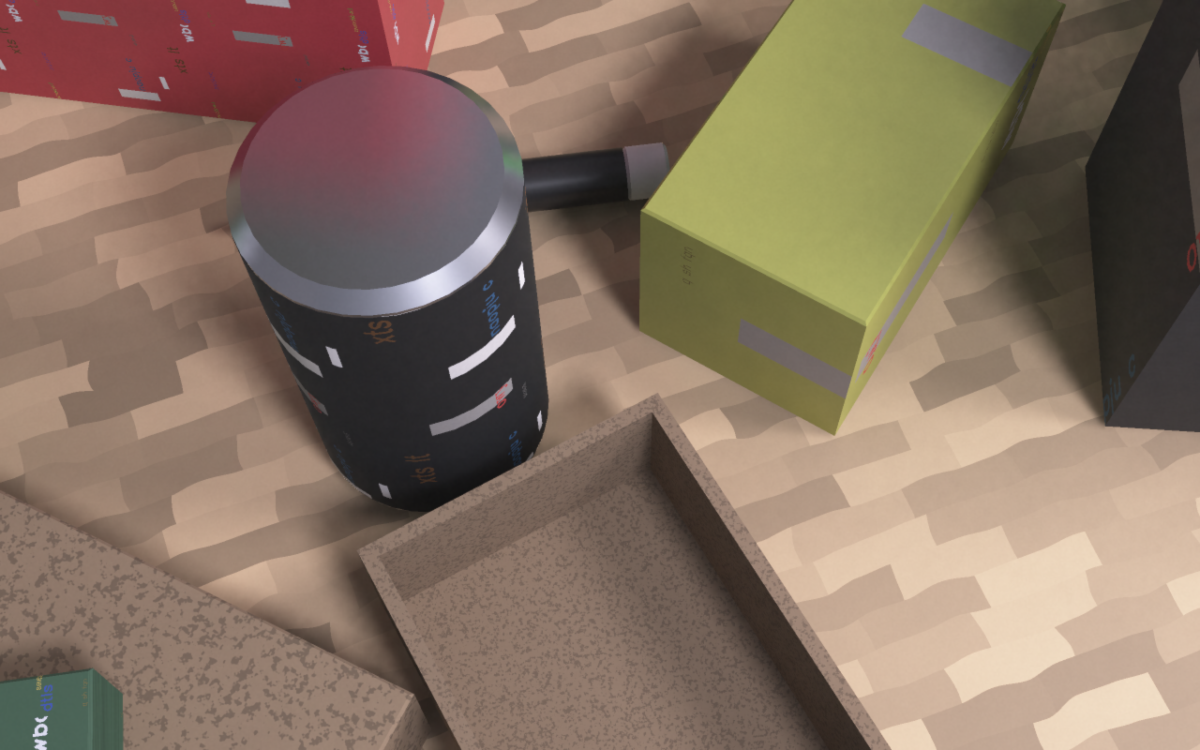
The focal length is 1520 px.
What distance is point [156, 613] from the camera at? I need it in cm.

Its depth is about 37.7 centimeters.

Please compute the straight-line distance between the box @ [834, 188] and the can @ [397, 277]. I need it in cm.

Around 13.0 centimeters, point to point.

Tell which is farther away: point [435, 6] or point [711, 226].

Point [435, 6] is further away.

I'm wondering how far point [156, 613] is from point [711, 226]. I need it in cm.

Best guess: 17.0 centimeters.

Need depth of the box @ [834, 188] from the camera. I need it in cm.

Depth: 39.4 centimeters.

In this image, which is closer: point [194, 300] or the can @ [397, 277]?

Pretty sure it's the can @ [397, 277].

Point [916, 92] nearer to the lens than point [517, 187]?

no

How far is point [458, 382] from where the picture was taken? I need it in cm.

Around 35.9 centimeters.

